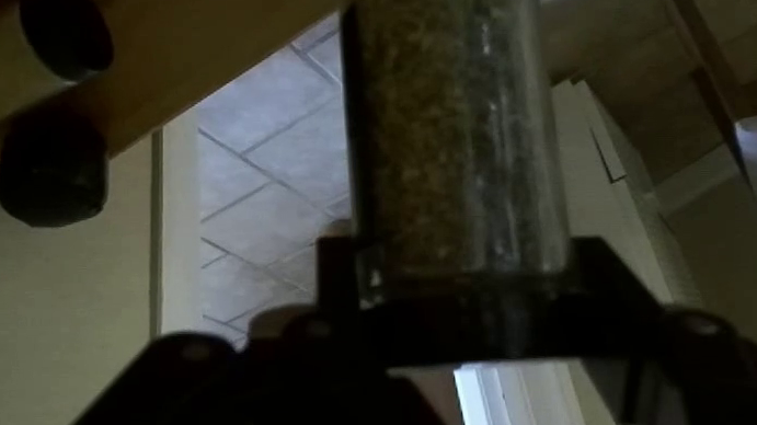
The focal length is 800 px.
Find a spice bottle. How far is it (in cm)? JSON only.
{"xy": [458, 183], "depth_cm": 15.1}
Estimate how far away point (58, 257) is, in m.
0.495
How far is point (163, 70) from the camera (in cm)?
40.3
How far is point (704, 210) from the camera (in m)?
2.249
